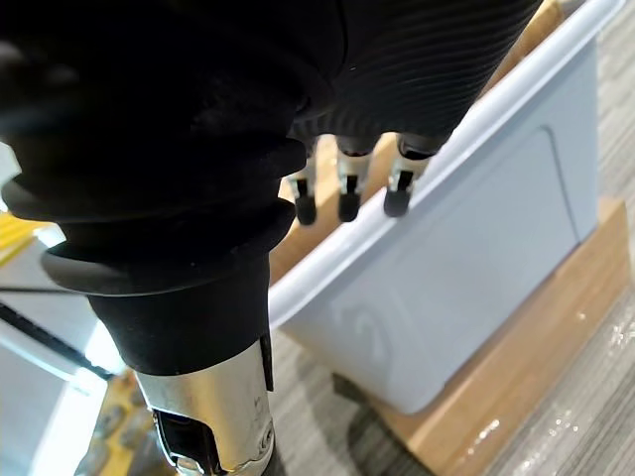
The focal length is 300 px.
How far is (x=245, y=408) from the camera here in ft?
0.24

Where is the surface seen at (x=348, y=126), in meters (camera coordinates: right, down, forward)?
(0.012, -0.038, 0.091)

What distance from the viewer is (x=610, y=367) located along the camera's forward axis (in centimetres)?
49.6

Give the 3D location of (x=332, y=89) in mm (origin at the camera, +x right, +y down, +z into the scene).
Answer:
(6, -38, 72)

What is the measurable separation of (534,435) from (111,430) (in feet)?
2.86

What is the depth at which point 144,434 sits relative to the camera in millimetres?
651

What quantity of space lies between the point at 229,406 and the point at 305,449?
0.72 meters

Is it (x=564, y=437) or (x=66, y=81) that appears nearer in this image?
(x=66, y=81)

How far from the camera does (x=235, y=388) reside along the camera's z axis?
0.07m

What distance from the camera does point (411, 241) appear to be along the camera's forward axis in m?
0.31

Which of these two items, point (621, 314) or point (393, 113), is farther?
point (621, 314)

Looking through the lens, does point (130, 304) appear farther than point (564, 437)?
No

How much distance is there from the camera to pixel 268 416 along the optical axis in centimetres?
8.1

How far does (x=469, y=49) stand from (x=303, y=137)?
48mm

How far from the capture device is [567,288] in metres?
0.47

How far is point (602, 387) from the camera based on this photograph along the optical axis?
0.48m

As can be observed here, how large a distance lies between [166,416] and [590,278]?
0.65 metres

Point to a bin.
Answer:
[476,247]
